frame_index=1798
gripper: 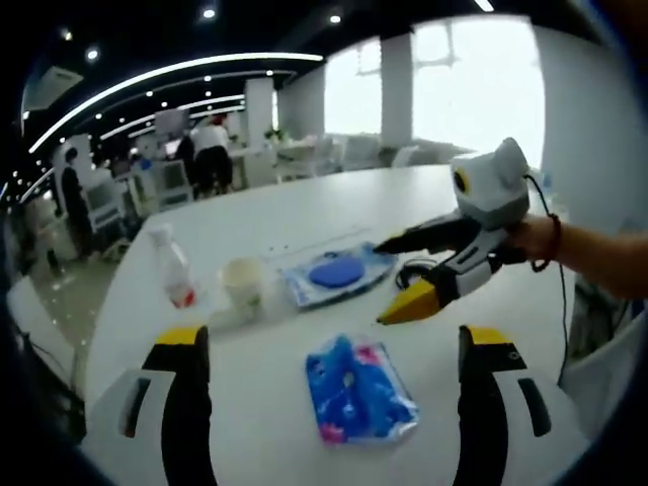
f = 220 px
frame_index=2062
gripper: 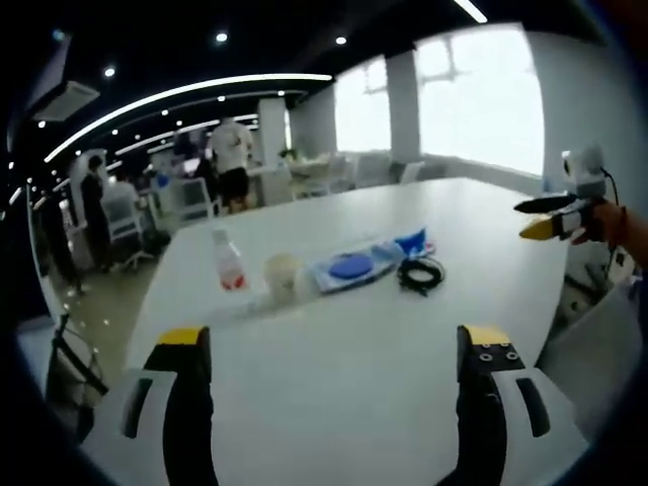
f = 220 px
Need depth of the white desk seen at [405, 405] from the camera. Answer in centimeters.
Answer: 20.3
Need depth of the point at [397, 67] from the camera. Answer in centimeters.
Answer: 239.2
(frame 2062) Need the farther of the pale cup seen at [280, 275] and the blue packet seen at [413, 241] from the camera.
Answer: blue packet
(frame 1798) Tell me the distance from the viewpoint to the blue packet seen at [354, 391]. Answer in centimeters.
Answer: 18.5
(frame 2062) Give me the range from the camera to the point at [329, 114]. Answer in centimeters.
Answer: 438.5
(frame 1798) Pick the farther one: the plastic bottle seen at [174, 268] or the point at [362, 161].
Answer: point at [362, 161]
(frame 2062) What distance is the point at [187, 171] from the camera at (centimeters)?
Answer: 252.7
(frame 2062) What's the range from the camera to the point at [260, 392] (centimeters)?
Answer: 23.1
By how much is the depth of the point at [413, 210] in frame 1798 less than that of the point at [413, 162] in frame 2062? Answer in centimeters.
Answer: 214.3
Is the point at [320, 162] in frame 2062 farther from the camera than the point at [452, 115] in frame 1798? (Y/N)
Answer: Y.
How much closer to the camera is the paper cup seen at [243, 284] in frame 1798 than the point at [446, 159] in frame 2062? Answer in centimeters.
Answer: 205.1
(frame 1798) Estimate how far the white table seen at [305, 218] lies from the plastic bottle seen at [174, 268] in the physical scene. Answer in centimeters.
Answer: 44.6
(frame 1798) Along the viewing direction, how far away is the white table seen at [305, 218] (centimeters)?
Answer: 63.5
